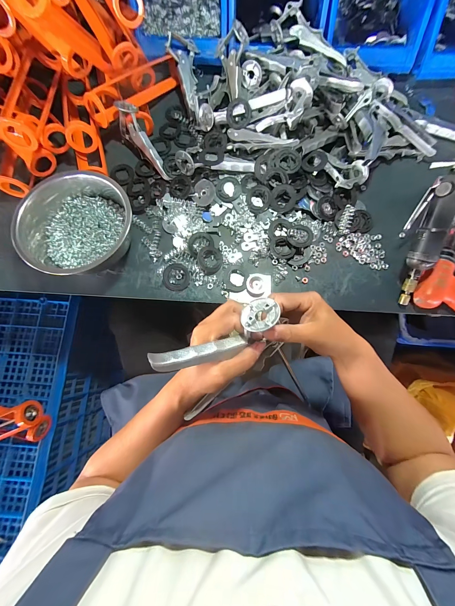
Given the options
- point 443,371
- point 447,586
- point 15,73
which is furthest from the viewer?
point 443,371

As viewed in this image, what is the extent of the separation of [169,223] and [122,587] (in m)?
0.46

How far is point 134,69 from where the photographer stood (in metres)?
0.48

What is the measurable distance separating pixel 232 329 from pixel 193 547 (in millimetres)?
179

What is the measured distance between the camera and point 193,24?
1.690 ft

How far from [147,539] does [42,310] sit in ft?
2.05

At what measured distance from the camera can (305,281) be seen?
1.437 feet

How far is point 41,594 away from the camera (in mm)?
149

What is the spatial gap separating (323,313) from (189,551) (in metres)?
0.24

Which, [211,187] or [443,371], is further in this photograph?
[443,371]

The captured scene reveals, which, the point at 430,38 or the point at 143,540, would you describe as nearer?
the point at 143,540

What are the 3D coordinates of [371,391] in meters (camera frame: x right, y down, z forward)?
(0.182, 0.112, 0.305)

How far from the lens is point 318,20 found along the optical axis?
0.50 meters

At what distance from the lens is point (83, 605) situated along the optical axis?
151 millimetres

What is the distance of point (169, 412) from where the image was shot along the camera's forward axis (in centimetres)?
29.3

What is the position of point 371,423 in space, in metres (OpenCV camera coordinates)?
(0.196, 0.165, 0.328)

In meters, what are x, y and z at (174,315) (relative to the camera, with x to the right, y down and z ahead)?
(-0.114, 0.027, 0.520)

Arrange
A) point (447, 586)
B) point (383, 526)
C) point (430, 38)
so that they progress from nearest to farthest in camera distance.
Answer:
point (447, 586) < point (383, 526) < point (430, 38)

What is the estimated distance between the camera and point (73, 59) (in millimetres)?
419

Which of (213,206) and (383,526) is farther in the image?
(213,206)

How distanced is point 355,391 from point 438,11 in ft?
2.45

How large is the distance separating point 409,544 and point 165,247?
1.532 ft

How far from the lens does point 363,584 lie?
0.15m
